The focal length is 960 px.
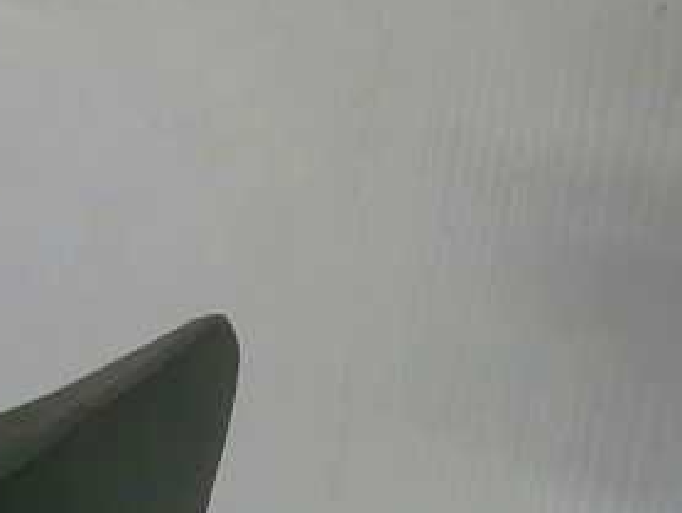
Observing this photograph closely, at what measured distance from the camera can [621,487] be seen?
0.247m

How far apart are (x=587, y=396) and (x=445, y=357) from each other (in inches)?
1.80

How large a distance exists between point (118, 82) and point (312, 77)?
8.9 centimetres

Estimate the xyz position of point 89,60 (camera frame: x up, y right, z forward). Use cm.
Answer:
(7.2, -9.0, 36.9)

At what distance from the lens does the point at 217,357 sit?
0.151 metres

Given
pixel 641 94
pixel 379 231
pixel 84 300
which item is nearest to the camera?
pixel 641 94

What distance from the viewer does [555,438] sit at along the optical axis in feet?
0.848

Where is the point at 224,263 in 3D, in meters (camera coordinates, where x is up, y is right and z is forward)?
(-0.002, -0.038, 0.332)

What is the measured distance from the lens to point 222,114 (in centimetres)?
32.9

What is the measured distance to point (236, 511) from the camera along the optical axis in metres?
0.335

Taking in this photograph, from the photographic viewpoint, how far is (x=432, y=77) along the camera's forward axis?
0.277 metres

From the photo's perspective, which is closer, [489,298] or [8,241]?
[489,298]

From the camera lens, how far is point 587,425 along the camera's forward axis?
25.2 cm

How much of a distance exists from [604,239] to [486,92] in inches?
2.13

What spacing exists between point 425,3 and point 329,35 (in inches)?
1.40

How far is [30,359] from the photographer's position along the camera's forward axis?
0.400 metres

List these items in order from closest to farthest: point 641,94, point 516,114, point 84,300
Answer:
point 641,94
point 516,114
point 84,300

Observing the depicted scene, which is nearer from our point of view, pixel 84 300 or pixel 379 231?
pixel 379 231

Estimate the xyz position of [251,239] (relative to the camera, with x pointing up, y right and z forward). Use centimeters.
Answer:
(0.6, -2.8, 32.4)

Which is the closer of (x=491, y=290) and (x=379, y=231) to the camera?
(x=491, y=290)

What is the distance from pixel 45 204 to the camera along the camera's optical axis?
0.388 meters

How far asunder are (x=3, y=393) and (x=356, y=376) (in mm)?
177

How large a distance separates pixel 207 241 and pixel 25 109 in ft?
0.352
